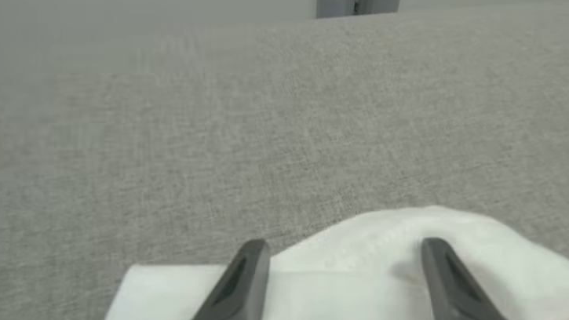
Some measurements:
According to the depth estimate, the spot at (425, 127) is 6.3 inches from the camera.
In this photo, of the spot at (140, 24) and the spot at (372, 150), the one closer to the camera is the spot at (372, 150).
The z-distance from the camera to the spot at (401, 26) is 8.7 inches.
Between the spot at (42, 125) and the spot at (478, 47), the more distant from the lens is the spot at (478, 47).
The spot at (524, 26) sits 9.0 inches from the camera.
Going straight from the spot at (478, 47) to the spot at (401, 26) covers 1.8 inches.
